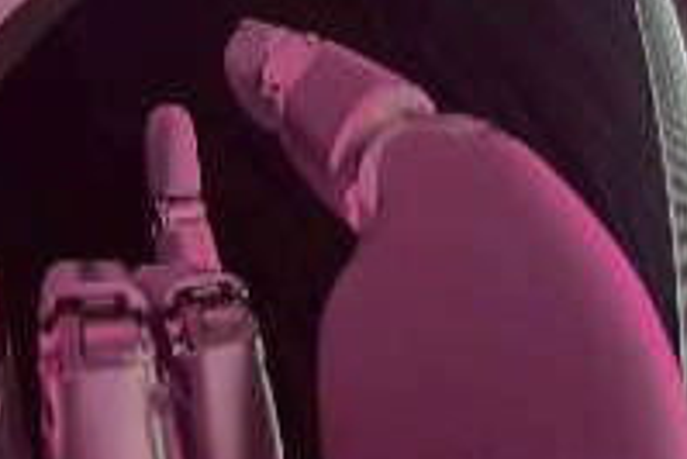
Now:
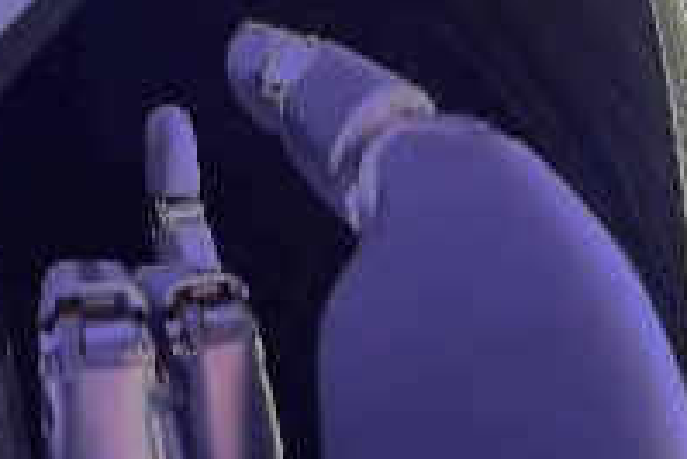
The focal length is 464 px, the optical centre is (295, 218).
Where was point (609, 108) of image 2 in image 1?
[595, 131]
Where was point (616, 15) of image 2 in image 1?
[603, 38]
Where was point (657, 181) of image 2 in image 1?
[644, 203]
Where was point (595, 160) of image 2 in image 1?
[581, 183]
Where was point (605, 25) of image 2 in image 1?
[593, 48]
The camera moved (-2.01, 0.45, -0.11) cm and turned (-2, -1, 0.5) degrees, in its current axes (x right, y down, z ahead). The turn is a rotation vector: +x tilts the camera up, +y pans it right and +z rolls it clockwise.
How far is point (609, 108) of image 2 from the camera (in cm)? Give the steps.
In image 1: (595, 131)
Lens distortion: too large to triangulate
Estimated depth ≈ 129.9 cm
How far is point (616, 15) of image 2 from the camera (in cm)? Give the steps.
In image 1: (603, 38)
Lens distortion: too large to triangulate
Estimated depth ≈ 157.9 cm
